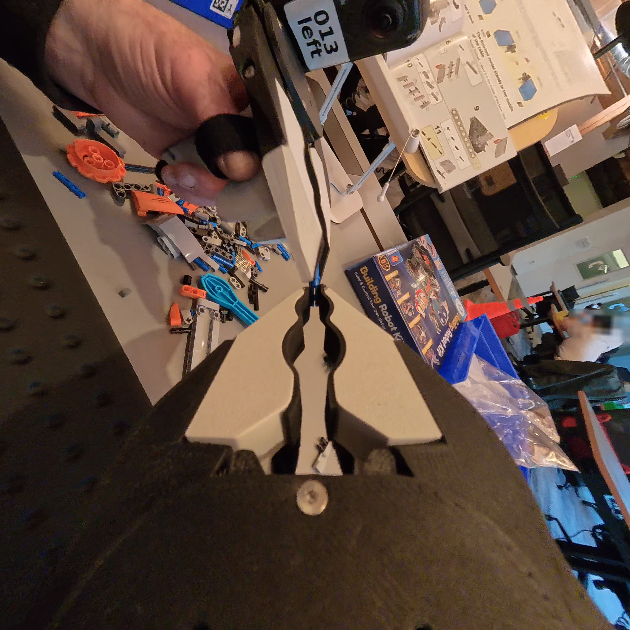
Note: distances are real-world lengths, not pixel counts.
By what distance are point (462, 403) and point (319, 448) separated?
260 mm

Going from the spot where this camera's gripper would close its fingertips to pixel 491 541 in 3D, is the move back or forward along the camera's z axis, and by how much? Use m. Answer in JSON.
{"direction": "back", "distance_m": 0.108}

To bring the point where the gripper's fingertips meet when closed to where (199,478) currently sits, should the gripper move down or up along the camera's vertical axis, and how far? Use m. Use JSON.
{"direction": "down", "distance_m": 0.049}

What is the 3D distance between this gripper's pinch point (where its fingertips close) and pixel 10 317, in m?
0.185

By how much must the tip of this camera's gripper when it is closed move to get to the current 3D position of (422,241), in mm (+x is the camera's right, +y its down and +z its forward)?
(243, -153, 446)

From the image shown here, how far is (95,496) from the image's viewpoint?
6.25 inches

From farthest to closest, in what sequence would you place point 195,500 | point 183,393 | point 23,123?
point 23,123 > point 183,393 > point 195,500

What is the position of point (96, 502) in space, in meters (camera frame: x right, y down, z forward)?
(-0.043, 0.037, 0.052)

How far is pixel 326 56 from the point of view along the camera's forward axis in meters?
0.177

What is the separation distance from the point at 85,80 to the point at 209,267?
15.2 centimetres

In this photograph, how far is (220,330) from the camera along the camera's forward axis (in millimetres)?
267

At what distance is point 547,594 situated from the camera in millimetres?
39

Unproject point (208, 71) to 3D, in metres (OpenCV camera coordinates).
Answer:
(-0.058, -0.131, 0.142)

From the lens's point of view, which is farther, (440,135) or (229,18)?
(229,18)

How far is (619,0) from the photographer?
4.077m

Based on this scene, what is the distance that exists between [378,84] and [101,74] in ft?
1.145

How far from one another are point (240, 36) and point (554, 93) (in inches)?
19.32

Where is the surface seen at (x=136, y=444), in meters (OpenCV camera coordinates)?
(-0.042, 0.030, 0.062)

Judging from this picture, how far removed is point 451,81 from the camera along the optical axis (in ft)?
1.203

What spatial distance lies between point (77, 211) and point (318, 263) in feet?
0.715

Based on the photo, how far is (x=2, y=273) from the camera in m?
0.164

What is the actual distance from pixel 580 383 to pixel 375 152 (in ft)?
10.630

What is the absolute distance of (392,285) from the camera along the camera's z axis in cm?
42.3

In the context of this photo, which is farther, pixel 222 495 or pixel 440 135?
pixel 440 135

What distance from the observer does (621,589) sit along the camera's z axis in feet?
6.504

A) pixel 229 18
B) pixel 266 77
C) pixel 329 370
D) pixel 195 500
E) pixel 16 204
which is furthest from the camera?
pixel 229 18
